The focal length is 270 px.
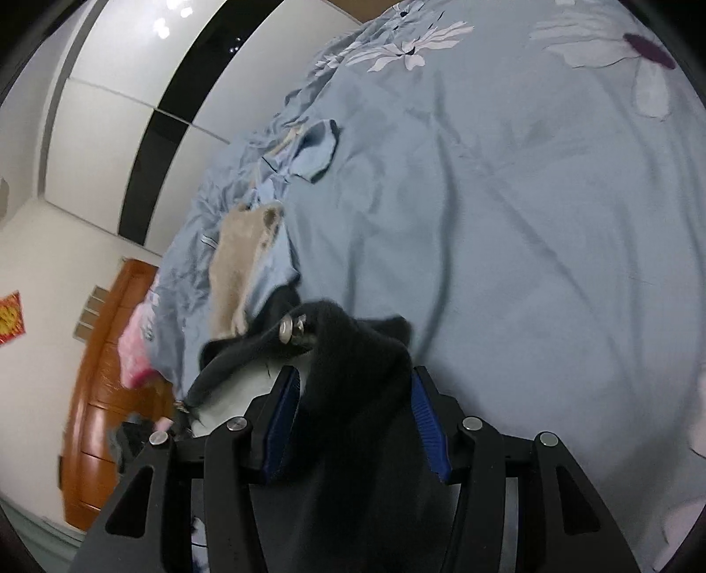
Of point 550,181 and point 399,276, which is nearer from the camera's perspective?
point 550,181

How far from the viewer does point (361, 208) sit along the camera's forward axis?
213mm

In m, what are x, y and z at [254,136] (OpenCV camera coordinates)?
(-0.319, -0.547, 0.728)

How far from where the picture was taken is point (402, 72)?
0.822ft

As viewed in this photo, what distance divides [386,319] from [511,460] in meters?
0.115

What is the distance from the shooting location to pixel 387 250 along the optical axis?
0.187 metres

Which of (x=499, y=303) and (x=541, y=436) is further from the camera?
(x=499, y=303)

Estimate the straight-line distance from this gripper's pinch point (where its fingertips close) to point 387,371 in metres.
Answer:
0.017

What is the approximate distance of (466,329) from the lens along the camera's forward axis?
13.4cm

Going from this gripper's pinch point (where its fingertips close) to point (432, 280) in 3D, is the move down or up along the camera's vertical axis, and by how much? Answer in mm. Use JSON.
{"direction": "up", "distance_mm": 50}

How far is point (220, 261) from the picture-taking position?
21.13 inches

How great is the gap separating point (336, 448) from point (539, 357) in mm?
103

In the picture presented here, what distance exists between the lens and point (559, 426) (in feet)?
0.263

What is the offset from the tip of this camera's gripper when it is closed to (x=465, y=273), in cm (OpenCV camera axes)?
(6.4, -5.3, 1.5)

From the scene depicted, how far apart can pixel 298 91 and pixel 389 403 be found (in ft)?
3.219

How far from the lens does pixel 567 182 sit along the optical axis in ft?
0.331

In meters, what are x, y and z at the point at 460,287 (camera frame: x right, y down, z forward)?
(0.062, -0.009, 0.144)

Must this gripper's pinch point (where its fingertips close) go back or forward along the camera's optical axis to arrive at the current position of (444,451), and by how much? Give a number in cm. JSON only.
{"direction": "back", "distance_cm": 6.1}

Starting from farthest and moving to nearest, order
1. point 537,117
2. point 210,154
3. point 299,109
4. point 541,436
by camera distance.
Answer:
point 210,154 → point 299,109 → point 537,117 → point 541,436

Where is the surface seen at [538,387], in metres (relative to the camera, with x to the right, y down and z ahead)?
(0.083, 0.037, 0.095)

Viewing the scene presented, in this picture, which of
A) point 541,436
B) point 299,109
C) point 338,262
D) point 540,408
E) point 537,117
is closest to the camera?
point 541,436

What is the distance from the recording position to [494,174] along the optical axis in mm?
139

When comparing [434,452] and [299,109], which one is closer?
[434,452]

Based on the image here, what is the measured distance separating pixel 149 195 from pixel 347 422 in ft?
6.867

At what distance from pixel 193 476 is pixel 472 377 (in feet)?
0.418

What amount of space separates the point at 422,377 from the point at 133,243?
2437mm

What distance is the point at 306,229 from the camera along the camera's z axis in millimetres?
269
